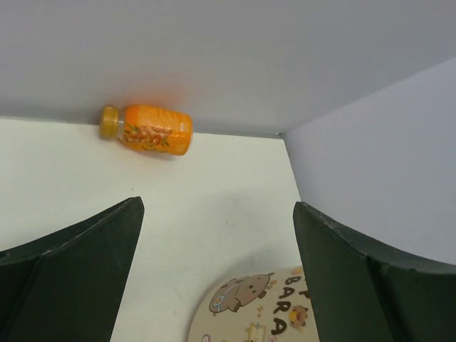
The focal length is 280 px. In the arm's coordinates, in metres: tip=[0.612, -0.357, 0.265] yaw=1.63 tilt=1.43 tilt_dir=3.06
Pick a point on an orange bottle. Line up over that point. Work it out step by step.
Orange bottle: at (144, 127)
Going straight down, the gripper lands at: (64, 260)
Offset right in the picture: about 0.034 m
Offset up in the picture: about 0.163 m
Picture right, in the arm's axes = (cos(yaw), sin(yaw)) = (cos(1.63), sin(1.63)) = (-0.059, 0.998)
Picture up, in the arm's axes = (-sin(yaw), cos(yaw)) = (-0.998, -0.059)
Move = offset right * picture right + offset up * picture up = 0.034 * (-0.059, 0.998) + 0.163 * (-0.998, -0.059) = (-0.165, 0.024) m
Goal = tip + move = (0.612, -0.357) + (-0.165, 0.024) = (0.447, -0.333) m
Distance to move = sqrt((-0.165)^2 + 0.024^2) = 0.167 m
Lined up before moving (within 0.02 m)? 0.167 >= 0.02, so no
